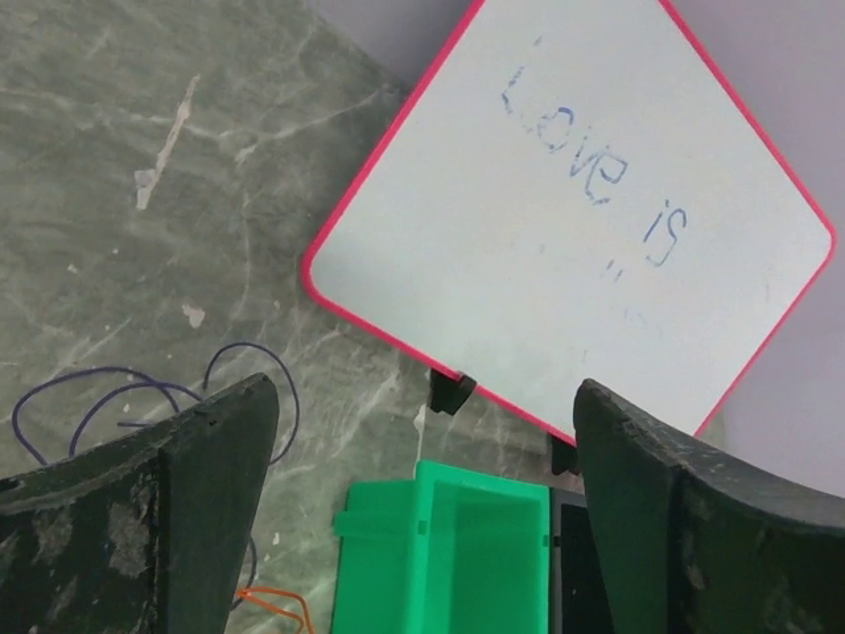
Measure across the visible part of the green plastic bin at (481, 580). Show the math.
Actual size ≈ 13.2 cm
Edge pixels: (341, 547), (548, 547)
Size in pixels = 548 - 341 = 207 px
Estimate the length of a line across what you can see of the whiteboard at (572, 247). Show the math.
Actual size ≈ 29.2 cm
Edge pixels: (478, 387), (703, 53)
Size in pixels = √((703 - 478)² + (387 - 53)²) = 403 px
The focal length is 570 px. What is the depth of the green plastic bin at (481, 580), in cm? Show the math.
Depth = focal length × actual size / size in pixels = 570 × 13.2 / 207 = 36.3 cm
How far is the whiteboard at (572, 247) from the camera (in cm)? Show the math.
Depth = focal length × actual size / size in pixels = 570 × 29.2 / 403 = 41.3 cm
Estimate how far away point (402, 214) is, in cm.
36.6
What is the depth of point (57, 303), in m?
0.275
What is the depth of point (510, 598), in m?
0.374
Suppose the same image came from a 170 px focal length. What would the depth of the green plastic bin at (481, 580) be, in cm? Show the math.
Depth = focal length × actual size / size in pixels = 170 × 13.2 / 207 = 10.8 cm
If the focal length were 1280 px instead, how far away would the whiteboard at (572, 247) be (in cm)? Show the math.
Depth = focal length × actual size / size in pixels = 1280 × 29.2 / 403 = 92.7 cm
